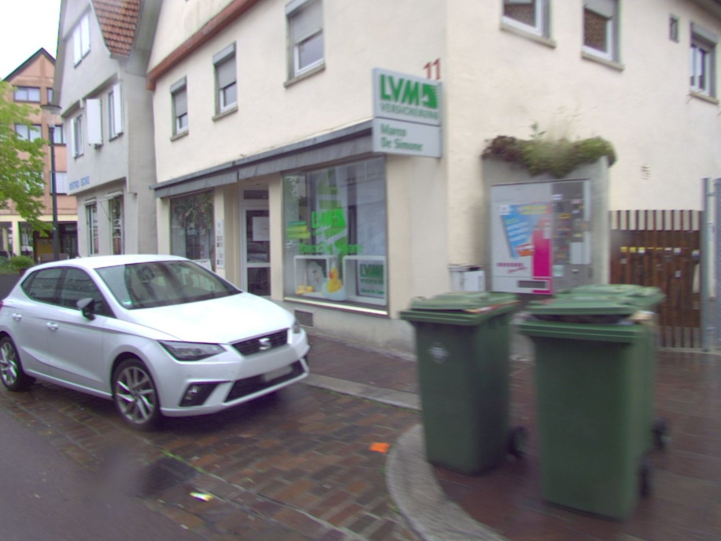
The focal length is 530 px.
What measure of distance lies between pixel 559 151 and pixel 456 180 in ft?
3.79

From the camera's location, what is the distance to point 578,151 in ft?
19.0

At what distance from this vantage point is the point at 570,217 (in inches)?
222

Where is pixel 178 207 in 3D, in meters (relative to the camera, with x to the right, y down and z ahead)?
(-4.60, -1.56, 13.19)

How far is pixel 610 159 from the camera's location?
5.80 m

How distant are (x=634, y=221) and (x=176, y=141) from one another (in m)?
10.5

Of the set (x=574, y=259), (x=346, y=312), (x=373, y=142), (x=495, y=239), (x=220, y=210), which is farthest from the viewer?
(x=220, y=210)

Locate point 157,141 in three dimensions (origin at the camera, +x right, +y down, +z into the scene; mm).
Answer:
(-5438, -3333, 13867)

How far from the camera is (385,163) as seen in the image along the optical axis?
7569mm

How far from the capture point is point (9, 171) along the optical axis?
14.8m

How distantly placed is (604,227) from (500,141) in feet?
4.74

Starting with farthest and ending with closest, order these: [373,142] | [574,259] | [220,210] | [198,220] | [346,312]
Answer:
[198,220] → [220,210] → [346,312] → [373,142] → [574,259]

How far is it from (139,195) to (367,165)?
923 cm

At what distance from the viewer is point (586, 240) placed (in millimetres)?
5590

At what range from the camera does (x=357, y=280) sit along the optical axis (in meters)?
8.20

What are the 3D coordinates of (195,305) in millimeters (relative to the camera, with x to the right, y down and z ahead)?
(-1535, 314, 4875)

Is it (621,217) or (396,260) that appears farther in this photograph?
(396,260)

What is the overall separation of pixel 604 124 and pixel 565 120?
3.41 feet

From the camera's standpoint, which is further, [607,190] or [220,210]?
[220,210]

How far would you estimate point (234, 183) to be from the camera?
990 centimetres

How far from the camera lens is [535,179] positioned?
6068mm

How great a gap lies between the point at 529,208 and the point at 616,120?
3.53 metres

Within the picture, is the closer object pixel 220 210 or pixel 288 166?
pixel 288 166
